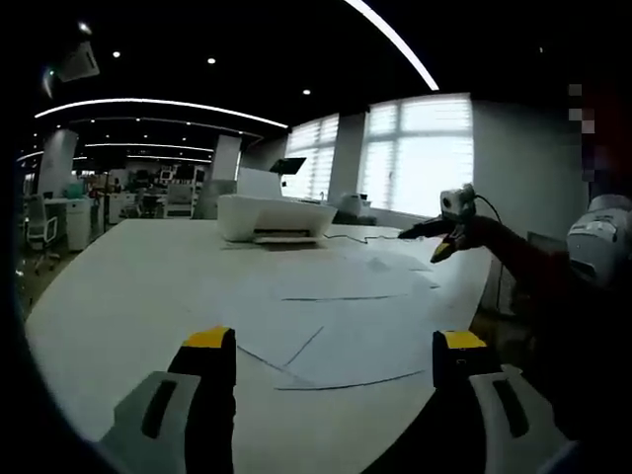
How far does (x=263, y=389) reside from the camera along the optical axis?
13.5 cm

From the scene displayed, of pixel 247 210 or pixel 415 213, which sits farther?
pixel 415 213

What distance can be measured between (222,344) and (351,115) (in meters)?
3.905

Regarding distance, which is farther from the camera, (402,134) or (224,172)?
(224,172)

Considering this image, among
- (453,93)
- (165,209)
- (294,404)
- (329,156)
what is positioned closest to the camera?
(294,404)

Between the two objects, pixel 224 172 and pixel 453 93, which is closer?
pixel 453 93

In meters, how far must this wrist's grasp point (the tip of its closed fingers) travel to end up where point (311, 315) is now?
0.168

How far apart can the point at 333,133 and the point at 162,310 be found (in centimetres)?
396.9

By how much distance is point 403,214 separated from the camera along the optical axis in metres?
2.633

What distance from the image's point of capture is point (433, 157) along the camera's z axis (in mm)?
2323

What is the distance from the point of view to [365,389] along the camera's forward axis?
151mm

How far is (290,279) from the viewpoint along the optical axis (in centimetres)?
40.3

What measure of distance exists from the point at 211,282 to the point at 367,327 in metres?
0.268

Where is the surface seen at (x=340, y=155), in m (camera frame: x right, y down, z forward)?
(0.174, -1.429, 3.454)

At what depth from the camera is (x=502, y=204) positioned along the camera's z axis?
5.580ft

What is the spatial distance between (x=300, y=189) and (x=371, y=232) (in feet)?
10.177

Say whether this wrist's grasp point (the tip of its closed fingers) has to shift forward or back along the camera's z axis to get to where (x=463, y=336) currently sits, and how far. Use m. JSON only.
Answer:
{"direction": "back", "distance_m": 0.042}

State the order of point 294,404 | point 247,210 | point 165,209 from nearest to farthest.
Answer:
point 294,404 < point 247,210 < point 165,209

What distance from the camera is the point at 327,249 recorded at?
0.732m

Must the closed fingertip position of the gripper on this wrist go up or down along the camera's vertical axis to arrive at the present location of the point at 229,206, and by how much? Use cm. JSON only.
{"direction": "up", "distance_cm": 14.4}

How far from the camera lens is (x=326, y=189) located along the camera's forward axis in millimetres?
3699

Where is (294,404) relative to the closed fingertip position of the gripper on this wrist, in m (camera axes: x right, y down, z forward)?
(-0.026, 0.084, 0.001)

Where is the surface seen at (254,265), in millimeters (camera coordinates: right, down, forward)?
(-173, 64, 451)

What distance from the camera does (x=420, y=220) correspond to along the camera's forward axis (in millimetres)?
2465

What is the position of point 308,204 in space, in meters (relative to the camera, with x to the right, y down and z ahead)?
(-0.075, -0.112, 0.716)

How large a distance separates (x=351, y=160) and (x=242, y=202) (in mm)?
3010

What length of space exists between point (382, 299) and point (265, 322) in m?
0.217
